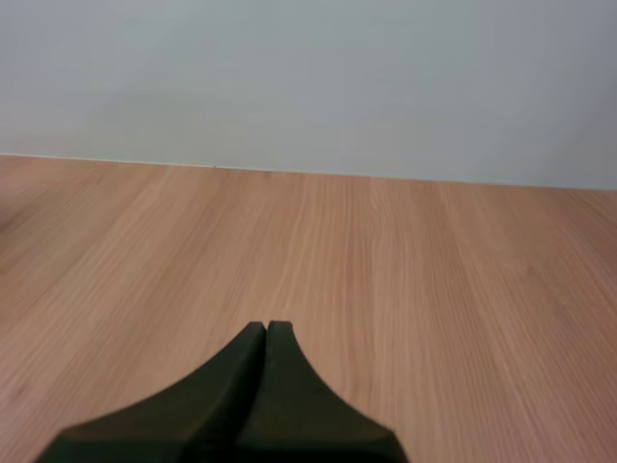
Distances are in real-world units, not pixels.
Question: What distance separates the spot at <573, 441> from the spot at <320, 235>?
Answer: roughly 243 millimetres

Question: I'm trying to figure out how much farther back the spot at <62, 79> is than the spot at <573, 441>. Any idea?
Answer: roughly 228 millimetres

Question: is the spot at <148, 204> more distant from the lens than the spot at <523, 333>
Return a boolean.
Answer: true

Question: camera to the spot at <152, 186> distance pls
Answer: roughly 448 millimetres

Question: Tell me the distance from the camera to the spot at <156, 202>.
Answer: roughly 419 millimetres

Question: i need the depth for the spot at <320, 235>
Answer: roughly 371 millimetres

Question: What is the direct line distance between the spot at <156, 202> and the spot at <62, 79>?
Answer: roughly 195 millimetres

